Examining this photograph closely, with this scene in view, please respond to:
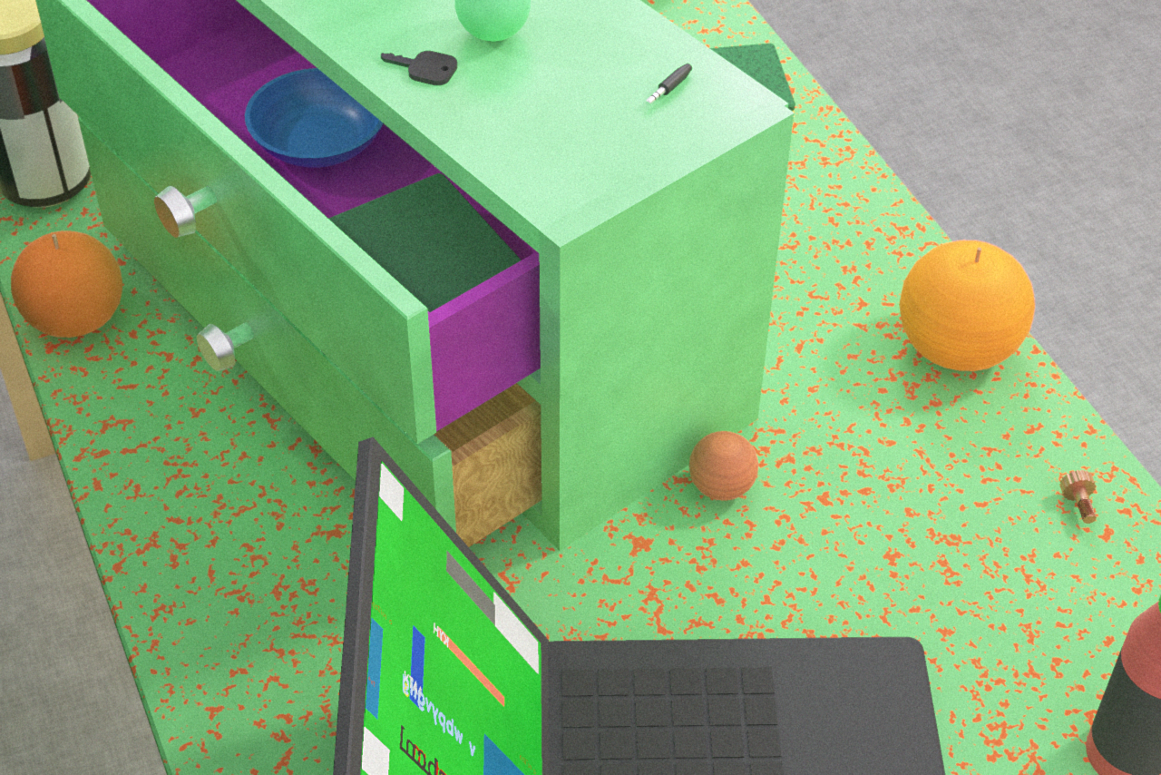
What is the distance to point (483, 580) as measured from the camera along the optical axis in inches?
37.39

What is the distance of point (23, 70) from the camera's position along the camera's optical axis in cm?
116.4

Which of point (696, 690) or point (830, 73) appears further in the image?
point (830, 73)

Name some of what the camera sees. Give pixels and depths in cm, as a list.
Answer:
- ball (723, 465): 105.9 cm
- bolt (1079, 492): 107.7 cm

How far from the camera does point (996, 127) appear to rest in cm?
266.4

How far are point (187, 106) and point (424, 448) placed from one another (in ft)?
0.717

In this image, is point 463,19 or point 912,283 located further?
point 912,283

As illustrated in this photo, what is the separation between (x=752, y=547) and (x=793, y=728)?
127 millimetres

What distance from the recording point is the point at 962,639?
1.023 metres

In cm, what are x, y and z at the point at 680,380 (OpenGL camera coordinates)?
(5.5, 0.4, -104.0)

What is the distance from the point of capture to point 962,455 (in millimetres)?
1112

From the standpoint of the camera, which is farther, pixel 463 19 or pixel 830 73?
pixel 830 73

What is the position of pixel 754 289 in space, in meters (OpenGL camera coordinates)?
(0.096, 0.054, -1.035)

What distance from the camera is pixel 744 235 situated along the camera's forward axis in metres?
0.994

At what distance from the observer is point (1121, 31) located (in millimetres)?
2818

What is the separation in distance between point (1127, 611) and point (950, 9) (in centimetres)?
196.0

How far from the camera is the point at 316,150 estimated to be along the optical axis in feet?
3.580

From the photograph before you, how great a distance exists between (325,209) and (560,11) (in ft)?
0.575
